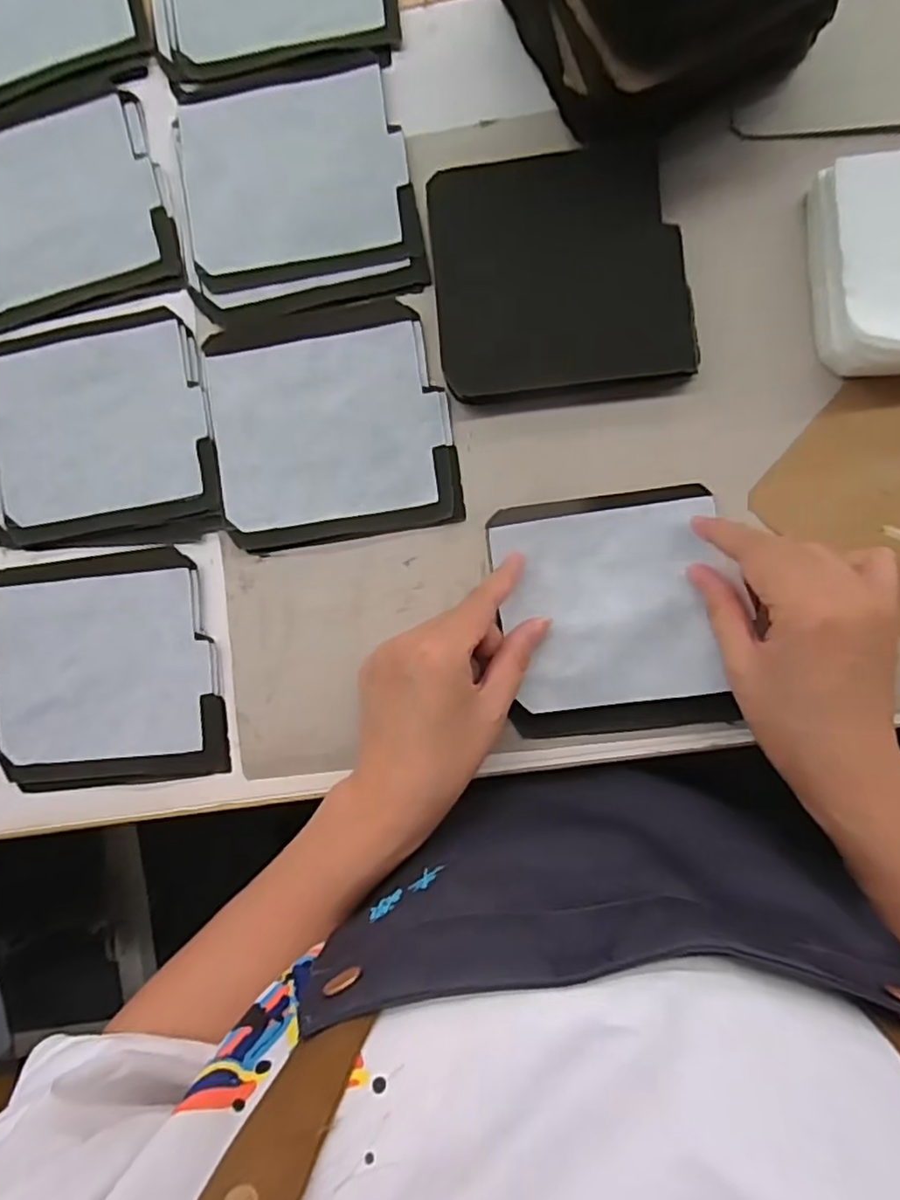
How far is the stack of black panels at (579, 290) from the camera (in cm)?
35.7
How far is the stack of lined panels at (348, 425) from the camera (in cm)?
38.2
